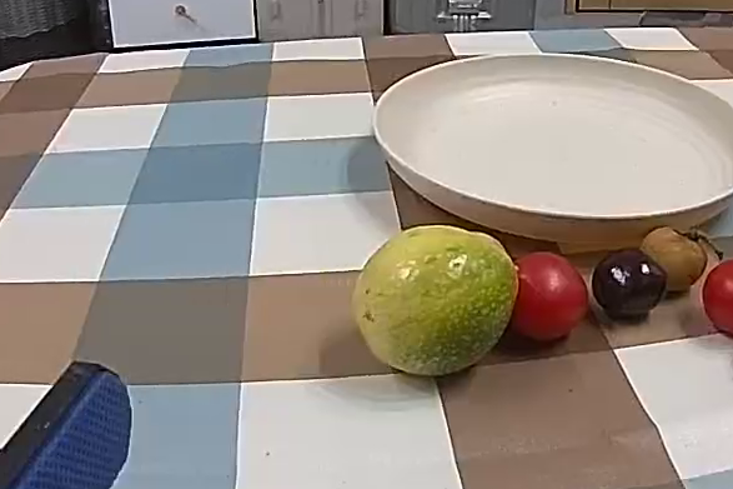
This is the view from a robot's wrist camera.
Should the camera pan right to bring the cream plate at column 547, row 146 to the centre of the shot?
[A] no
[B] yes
[B] yes
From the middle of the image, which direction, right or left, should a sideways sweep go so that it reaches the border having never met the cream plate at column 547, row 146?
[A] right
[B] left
[B] left
